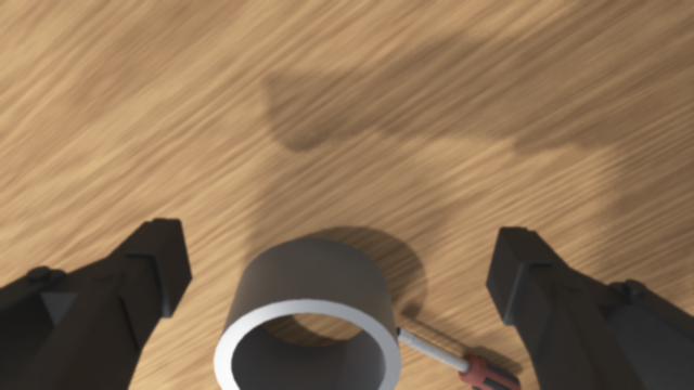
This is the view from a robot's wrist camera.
- Which is nearer the gripper: the roll of tape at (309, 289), or the screwdriver?
A) the roll of tape
B) the screwdriver
- A
- Which is nearer the gripper: the spot at (691, 181), or the spot at (226, 243)?
A) the spot at (691, 181)
B) the spot at (226, 243)
- B
- How far left or right, up or down, and forward or back must the fingertips move to reach the spot at (573, 139)?
A) 11.2 centimeters to the right, then 0.8 centimeters up, then 8.1 centimeters forward
B) 11.2 centimeters to the left, then 0.8 centimeters up, then 8.1 centimeters forward
- A
